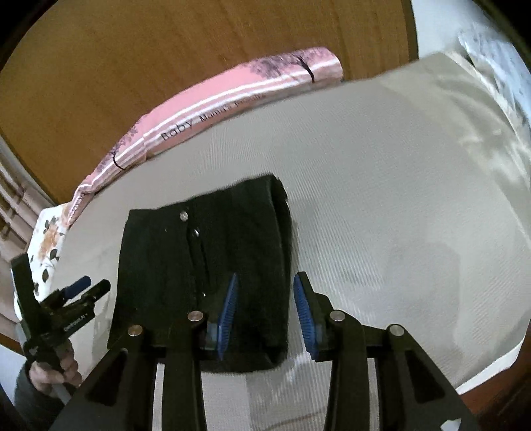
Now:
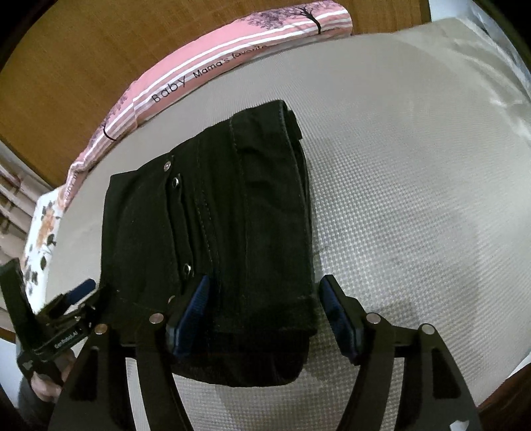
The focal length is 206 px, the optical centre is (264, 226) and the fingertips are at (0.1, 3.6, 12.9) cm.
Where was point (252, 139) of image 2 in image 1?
[247, 206]
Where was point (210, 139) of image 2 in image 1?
[216, 200]
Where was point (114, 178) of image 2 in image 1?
[132, 213]
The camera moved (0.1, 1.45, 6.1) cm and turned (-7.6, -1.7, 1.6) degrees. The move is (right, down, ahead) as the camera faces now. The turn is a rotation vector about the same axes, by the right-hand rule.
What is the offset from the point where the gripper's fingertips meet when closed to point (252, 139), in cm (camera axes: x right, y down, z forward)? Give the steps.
In image 1: (247, 206)
Lens distortion: too large to triangulate
Estimated depth ≈ 12.7 cm
Right of the camera ≈ -0.8 cm
Down from the camera ≈ -5.7 cm
Offset = (right, down, depth) − fingertips = (-0.8, -5.7, 12.7) − (0.1, 3.6, 12.9) = (-0.9, -9.3, -0.2) cm
Between the fingers? no
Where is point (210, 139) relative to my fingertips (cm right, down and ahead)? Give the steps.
In image 1: (216, 200)
Lens distortion: too large to triangulate
Estimated depth ≈ 14.4 cm
Right of the camera ≈ -4.2 cm
Down from the camera ≈ -6.7 cm
Offset = (right, down, depth) − fingertips = (-4.2, -6.7, 14.4) − (0.1, 3.6, 12.9) = (-4.3, -10.3, 1.5) cm
Between the fingers? no
